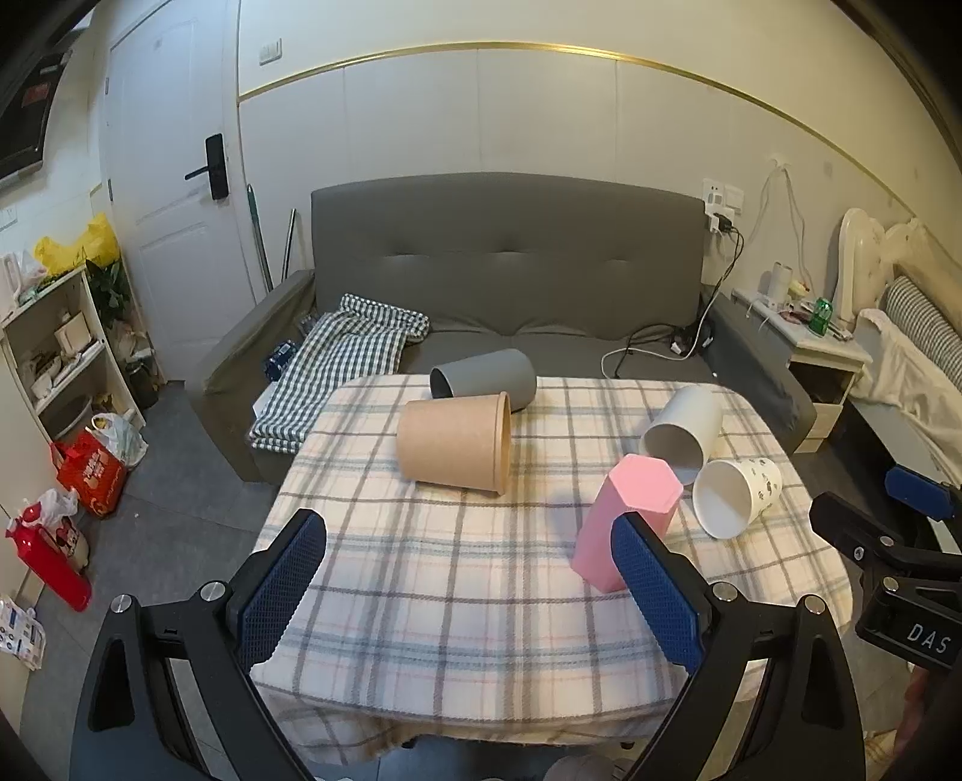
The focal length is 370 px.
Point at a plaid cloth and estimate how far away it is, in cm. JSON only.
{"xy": [359, 340], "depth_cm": 87.7}
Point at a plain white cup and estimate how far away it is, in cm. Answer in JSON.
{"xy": [733, 492], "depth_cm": 26.9}
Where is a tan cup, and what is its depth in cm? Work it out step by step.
Location: (449, 440)
Edges: (453, 398), (453, 485)
Apparent span = 485 - 398 = 87 px
Actual span ≈ 7.3 cm
Distance from the camera = focal length × actual span / apparent span = 370 × 7.3 / 87 = 31.0 cm
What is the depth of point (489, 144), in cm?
84.2
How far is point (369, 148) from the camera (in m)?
0.861
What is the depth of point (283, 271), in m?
1.072
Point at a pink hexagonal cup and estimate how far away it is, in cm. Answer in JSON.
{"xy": [643, 483], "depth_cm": 21.3}
